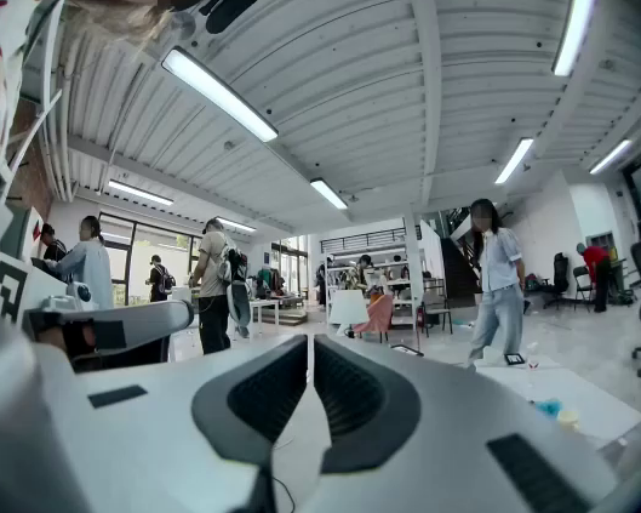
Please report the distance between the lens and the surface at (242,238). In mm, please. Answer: Approximately 5338mm.
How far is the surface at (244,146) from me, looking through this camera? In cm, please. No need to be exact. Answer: Approximately 214cm.
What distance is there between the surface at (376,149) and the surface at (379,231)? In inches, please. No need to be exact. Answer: Approximately 176in.
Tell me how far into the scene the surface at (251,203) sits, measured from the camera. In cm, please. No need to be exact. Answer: Approximately 387cm.
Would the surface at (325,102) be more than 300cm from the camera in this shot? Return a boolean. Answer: False
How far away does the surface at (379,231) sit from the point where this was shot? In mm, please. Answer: Approximately 6621mm.
